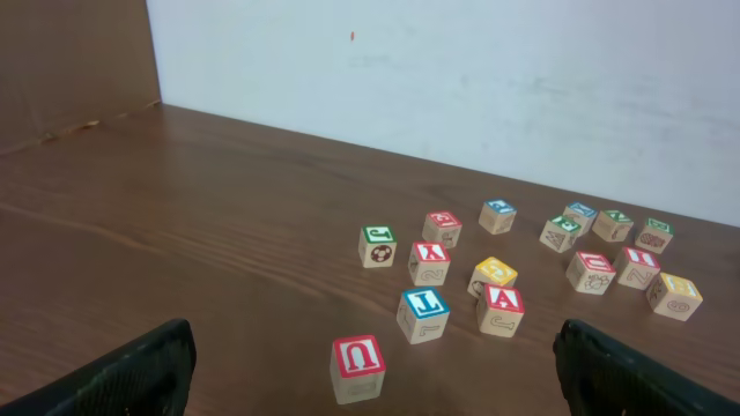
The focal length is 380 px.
left or right of the gripper, the block at (422,316)? -> right
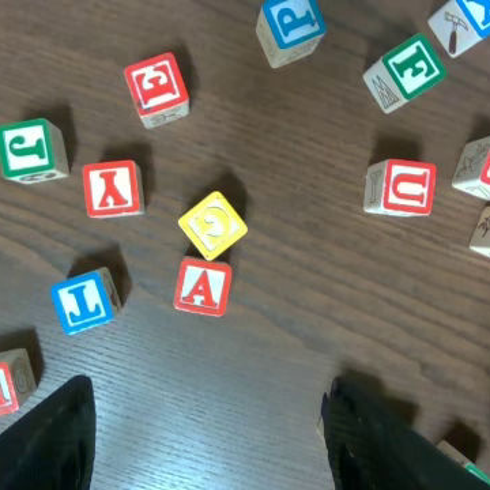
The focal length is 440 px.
left or right of the gripper, the block at (33,155)? -> left
